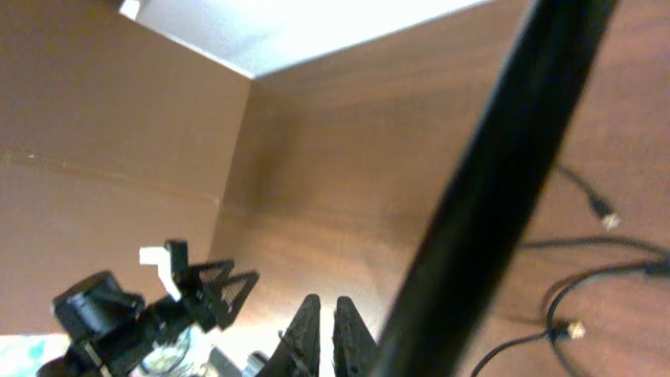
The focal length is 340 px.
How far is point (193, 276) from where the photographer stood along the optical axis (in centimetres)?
50.0

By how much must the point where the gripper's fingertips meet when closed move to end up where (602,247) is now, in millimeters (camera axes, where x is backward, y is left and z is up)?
(-285, -306, -33)

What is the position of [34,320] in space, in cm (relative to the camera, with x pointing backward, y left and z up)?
(-79.8, 70.6, -31.6)

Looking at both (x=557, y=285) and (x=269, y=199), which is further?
(x=269, y=199)

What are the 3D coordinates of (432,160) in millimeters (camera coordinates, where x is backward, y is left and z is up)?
(-565, -168, 45)

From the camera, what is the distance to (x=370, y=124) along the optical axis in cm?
68.8

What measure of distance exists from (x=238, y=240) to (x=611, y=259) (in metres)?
0.821

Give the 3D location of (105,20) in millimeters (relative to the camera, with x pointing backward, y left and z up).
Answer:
(-845, 570, 420)

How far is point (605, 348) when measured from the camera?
14.13 inches

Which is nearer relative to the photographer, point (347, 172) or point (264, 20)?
point (347, 172)

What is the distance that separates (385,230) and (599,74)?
0.370 meters

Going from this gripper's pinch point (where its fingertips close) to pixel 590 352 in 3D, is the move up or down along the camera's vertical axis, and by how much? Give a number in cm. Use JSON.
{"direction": "down", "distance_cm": 14.5}

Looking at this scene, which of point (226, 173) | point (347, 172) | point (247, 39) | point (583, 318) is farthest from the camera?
point (226, 173)

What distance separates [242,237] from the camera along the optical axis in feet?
3.086

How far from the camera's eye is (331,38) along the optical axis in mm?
779

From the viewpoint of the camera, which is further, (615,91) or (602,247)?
(615,91)

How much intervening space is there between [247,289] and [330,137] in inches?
15.64

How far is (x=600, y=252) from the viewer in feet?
1.248

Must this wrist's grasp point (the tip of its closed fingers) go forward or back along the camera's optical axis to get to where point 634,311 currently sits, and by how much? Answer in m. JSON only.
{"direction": "forward", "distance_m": 0.255}

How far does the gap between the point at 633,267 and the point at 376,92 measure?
0.495 meters

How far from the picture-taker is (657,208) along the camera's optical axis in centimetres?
35.5

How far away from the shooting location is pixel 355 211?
66.2cm

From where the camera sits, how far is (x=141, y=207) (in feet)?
3.057

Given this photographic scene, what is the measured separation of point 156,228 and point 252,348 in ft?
1.439

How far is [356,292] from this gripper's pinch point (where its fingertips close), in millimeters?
544

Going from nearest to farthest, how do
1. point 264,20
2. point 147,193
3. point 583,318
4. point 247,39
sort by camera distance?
point 583,318, point 264,20, point 247,39, point 147,193

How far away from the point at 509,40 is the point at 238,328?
845 millimetres
